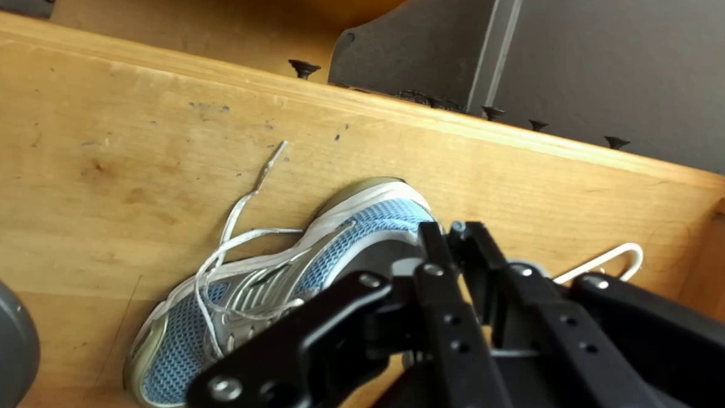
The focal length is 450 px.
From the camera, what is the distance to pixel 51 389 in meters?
0.368

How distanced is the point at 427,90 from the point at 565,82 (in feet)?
1.299

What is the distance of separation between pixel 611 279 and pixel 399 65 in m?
1.111

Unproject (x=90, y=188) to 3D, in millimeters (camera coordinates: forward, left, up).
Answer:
(325, 195, 11)

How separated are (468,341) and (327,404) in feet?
0.123

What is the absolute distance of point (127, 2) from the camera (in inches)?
23.59

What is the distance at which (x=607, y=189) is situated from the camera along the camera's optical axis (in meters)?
0.449

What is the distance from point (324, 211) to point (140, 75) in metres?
0.162

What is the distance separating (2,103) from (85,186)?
7.1 centimetres

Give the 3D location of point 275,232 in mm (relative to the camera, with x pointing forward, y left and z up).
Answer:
(372, 72, -23)

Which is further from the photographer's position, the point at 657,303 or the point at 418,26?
the point at 418,26

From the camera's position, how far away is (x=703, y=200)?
490mm

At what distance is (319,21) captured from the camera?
0.616 metres

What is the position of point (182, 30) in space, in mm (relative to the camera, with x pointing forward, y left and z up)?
(625, 250, 241)

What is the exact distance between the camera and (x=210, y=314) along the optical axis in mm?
317

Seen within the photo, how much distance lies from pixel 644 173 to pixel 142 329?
0.487 metres

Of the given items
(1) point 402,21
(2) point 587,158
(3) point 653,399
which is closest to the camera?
(3) point 653,399

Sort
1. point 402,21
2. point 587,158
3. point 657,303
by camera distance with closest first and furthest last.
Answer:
point 657,303 < point 587,158 < point 402,21

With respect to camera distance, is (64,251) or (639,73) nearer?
(64,251)

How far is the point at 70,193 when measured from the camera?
0.323 meters

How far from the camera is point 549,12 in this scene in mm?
967

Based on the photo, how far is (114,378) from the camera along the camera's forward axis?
1.243ft

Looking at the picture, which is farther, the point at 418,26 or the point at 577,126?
the point at 418,26
